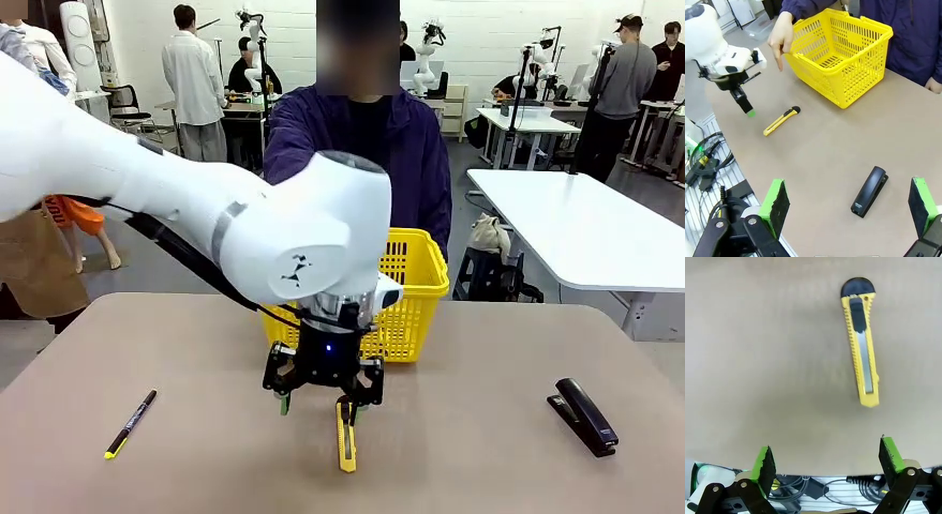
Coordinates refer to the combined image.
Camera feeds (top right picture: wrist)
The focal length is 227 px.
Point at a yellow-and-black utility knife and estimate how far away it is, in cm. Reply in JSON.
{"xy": [781, 121], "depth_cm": 71.3}
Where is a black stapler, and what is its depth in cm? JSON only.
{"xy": [870, 190], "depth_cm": 47.1}
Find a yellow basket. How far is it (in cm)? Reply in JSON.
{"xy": [835, 51], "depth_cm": 90.0}
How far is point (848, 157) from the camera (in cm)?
59.1
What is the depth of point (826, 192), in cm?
53.6
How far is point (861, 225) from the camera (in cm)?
46.5
